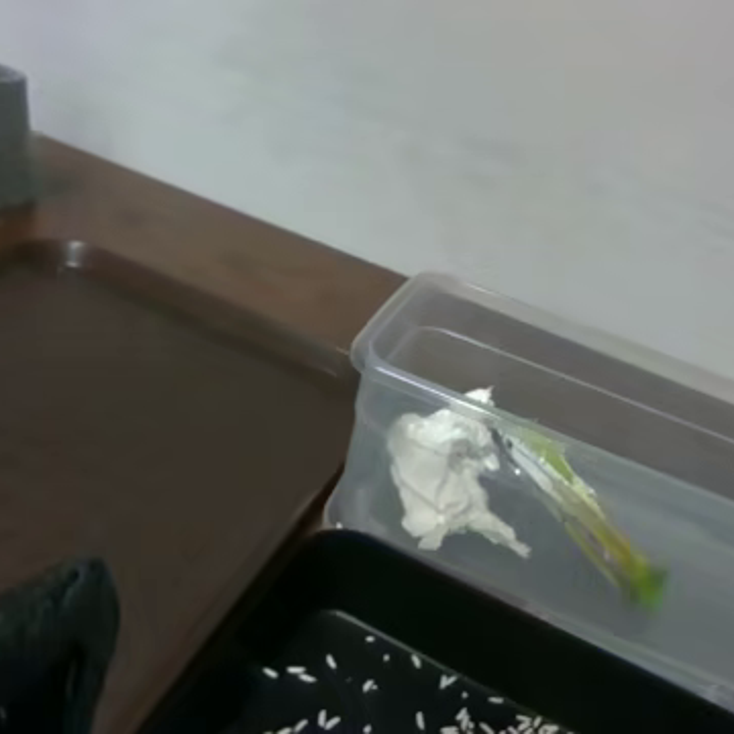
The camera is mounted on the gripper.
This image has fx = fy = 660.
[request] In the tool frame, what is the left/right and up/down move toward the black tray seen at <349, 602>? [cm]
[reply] left: 3.5, down: 14.4
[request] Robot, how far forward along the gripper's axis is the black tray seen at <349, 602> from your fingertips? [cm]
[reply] 14.8
